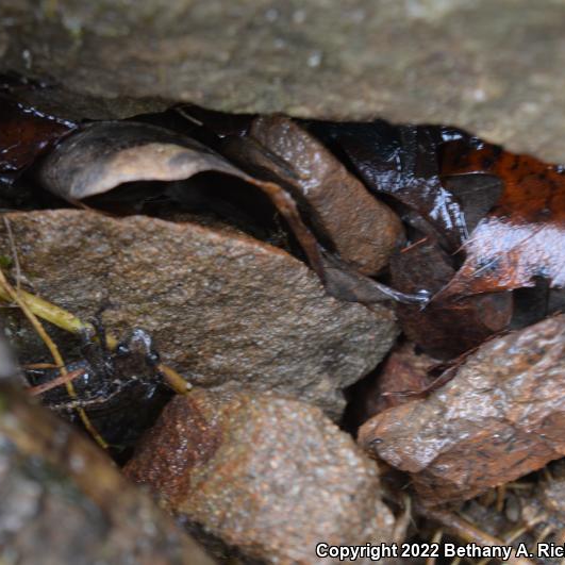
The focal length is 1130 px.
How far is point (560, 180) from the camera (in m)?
0.26
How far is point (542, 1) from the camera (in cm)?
20.4
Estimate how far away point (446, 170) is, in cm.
26.6
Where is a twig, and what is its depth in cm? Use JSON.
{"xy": [33, 304], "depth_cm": 26.0}
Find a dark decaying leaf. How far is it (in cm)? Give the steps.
Location: (176, 163)
Edges: (64, 140), (418, 297)
Size in the image = √((418 − 64)² + (297 − 140)²) = 387 px
Real size ≈ 8.7 cm
Distance = focal length × real size / size in the image = 1130 × 8.7 / 387 = 25.4 cm
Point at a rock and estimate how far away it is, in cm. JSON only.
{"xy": [190, 299], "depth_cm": 26.7}
